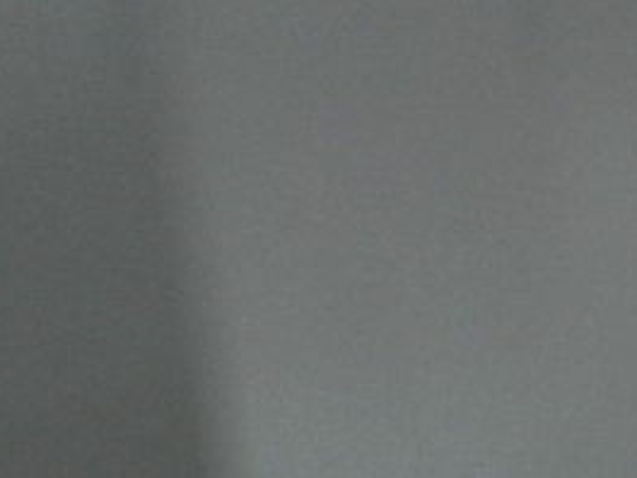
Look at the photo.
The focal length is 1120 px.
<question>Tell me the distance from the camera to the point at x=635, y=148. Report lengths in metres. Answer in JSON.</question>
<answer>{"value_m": 0.341}</answer>
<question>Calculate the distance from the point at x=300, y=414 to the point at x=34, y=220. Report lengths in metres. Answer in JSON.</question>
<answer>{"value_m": 0.102}</answer>
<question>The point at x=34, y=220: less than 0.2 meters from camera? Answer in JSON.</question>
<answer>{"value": false}</answer>
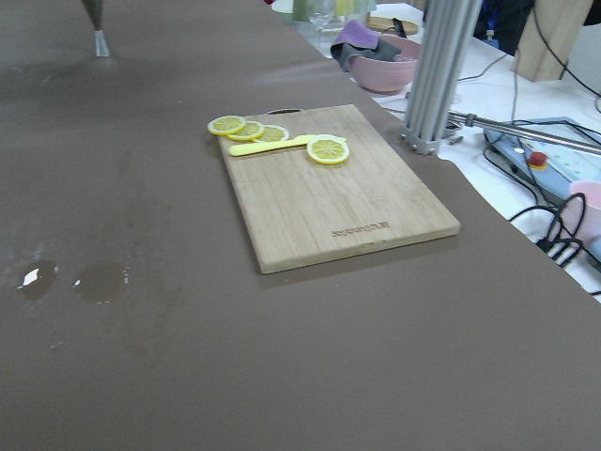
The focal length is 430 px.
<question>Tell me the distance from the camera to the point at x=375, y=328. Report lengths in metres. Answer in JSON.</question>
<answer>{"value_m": 0.410}</answer>
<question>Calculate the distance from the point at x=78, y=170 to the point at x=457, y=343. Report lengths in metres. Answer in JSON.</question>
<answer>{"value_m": 0.518}</answer>
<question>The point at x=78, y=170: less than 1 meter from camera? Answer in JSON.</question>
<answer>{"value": true}</answer>
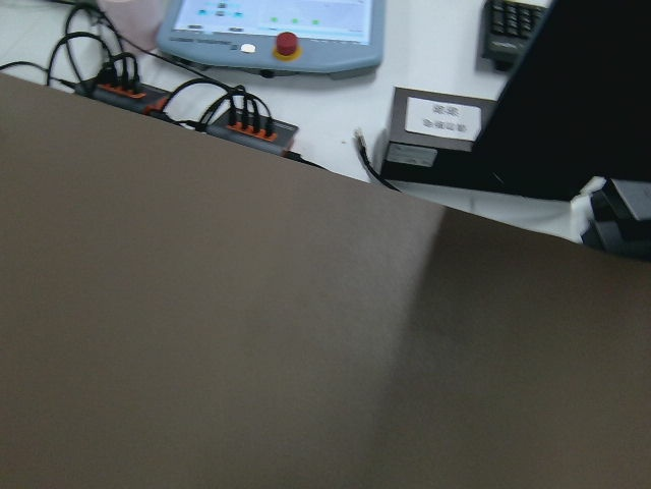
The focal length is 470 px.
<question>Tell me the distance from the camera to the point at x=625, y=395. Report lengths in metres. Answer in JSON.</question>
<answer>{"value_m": 0.343}</answer>
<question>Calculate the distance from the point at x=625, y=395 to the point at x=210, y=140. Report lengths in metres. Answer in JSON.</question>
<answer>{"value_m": 0.399}</answer>
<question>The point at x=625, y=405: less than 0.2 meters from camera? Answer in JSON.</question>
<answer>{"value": false}</answer>
